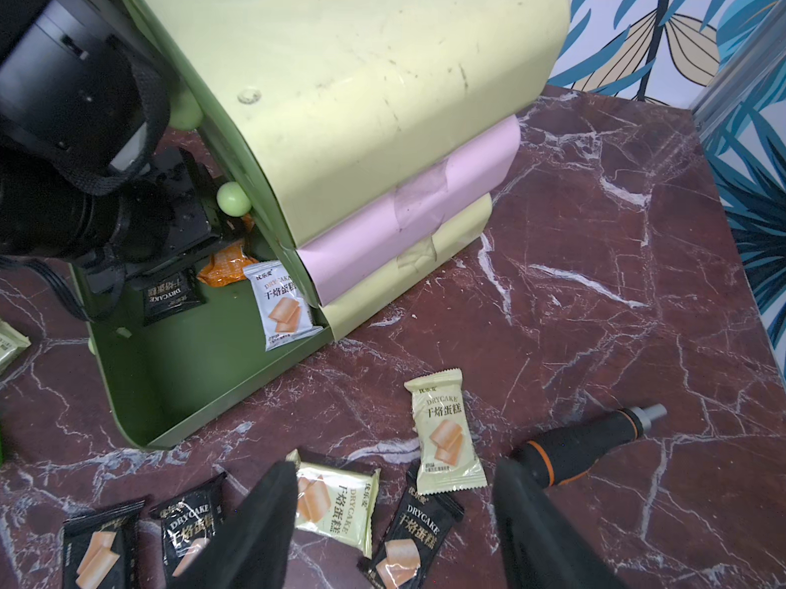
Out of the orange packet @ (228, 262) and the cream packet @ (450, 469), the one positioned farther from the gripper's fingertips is the orange packet.
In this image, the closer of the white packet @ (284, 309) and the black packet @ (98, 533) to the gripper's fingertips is the white packet.
